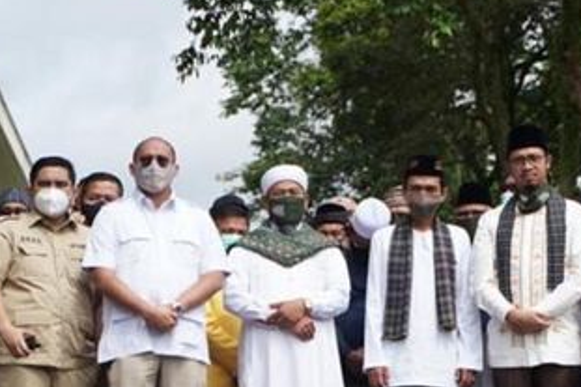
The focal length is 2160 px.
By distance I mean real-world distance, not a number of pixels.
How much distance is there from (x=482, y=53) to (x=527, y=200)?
46.2ft

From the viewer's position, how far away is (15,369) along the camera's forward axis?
10.6 m

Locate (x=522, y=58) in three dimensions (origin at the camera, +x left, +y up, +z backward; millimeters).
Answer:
(-3986, 2320, -37010)

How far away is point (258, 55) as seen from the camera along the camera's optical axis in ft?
70.5

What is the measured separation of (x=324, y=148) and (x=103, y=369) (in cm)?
3672

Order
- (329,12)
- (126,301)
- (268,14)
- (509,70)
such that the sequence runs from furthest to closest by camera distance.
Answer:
(329,12)
(509,70)
(268,14)
(126,301)

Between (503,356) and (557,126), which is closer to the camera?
(503,356)

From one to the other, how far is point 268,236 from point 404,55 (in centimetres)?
2377

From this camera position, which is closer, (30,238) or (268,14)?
(30,238)

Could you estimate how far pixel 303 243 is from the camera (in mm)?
11162

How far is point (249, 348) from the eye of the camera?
11.1 meters

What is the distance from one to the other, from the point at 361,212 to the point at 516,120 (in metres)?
23.4

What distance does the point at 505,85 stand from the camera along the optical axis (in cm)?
2892

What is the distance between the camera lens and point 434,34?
1956 cm

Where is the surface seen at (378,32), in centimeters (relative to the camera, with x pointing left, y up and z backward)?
(-140, 256, -3434)

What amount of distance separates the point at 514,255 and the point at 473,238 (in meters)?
0.68

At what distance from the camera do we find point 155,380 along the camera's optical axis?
10639 millimetres

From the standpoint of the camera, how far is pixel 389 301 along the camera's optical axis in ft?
36.6

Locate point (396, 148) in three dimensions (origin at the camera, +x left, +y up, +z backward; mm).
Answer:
(-1733, 731, -35125)

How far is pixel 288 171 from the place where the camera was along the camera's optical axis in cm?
1151

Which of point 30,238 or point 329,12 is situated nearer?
point 30,238

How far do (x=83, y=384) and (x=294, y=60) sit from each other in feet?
127

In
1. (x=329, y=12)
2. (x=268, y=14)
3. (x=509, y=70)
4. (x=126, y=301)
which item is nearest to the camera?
(x=126, y=301)
